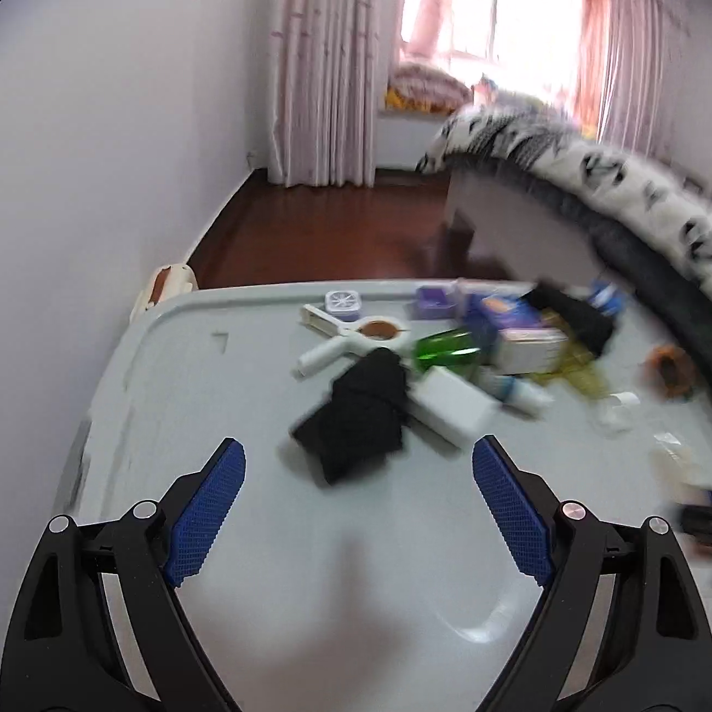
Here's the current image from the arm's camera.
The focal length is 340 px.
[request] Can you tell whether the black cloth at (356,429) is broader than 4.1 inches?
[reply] no
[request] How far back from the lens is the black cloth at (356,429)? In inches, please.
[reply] 7.7 inches
